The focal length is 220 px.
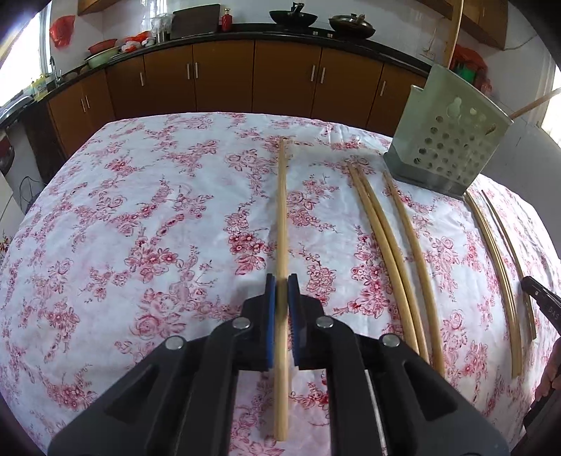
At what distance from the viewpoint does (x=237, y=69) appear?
99.0 cm

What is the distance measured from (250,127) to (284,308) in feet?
0.743

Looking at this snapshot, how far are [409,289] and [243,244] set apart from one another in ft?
0.408

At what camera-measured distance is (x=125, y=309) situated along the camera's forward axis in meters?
0.105

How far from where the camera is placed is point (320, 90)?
42.32 inches

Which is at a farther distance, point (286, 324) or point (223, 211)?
point (223, 211)

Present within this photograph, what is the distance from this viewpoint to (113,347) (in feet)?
0.288

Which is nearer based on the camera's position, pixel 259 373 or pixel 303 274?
pixel 259 373

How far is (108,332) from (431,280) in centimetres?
23.8

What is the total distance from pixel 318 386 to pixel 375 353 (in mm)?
51

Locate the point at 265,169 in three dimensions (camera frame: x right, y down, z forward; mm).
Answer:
(-13, -57, 200)

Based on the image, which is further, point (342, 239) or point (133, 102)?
point (133, 102)

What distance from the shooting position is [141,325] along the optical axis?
10.1 cm

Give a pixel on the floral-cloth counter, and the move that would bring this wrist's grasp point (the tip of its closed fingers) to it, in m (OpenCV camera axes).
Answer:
(140, 228), offset (-0.109, -0.035, 0.013)

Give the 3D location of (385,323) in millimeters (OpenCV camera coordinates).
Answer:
(68, 61, 117)

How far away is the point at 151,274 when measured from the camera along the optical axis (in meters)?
0.123

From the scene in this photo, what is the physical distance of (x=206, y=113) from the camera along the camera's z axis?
281mm

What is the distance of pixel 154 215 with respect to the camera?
15.4 centimetres
